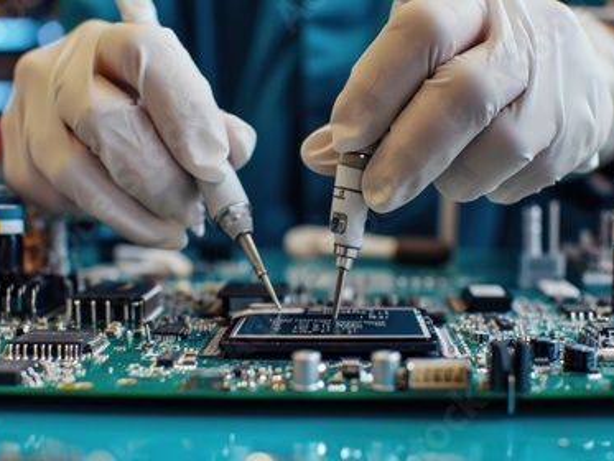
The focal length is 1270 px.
From the image, estimate how long the small black component at 331,333 really is. Measure in centimetres. Leave out the unit.
=> 7.9
To grasp the white latex glove at 119,130, what opening width is needed? Measure in centimetres. Leave out the unit.
=> 9.8
Estimate how far from the lens the small black component at 331,333 is. Measure in centimetres. Leave out the unit.
=> 47.2
How broad is the metal probe tool at 348,214? Measure in centimetres. Leave out the unit.
=> 1.3
